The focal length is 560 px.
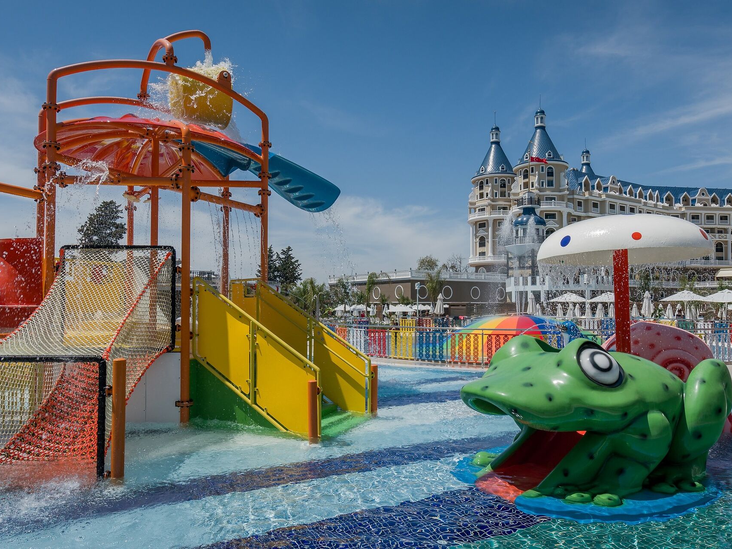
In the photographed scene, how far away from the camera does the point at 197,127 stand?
34.7 feet

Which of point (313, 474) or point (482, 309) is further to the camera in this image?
point (482, 309)

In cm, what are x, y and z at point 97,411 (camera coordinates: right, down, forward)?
(-311, 158, 658)

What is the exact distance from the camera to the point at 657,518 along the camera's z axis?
530 cm

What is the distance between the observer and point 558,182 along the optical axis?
7444 cm

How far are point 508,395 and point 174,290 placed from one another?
239 inches

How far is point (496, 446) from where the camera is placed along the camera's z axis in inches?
321

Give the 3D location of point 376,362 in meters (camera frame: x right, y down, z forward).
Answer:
(0.35, 2.94, 18.65)

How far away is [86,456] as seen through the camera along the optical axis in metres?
6.75

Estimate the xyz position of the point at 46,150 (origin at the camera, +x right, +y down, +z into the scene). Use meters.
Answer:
(-5.13, -1.99, 9.15)

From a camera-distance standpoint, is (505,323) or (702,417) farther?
(505,323)

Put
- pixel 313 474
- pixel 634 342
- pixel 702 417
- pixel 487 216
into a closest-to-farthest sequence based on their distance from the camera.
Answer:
pixel 702 417 < pixel 313 474 < pixel 634 342 < pixel 487 216

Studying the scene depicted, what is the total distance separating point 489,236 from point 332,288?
1087 inches

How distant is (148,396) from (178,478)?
301 cm

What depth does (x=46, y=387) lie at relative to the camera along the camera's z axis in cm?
720

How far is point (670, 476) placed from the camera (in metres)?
6.01

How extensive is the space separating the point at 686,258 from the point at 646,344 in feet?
4.86

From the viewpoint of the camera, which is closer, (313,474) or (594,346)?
(594,346)

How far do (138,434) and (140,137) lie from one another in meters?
5.43

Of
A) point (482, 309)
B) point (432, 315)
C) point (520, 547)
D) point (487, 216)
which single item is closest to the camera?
point (520, 547)

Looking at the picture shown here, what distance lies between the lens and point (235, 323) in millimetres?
9132

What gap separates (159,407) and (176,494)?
3.47 m

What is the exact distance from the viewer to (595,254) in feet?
27.5
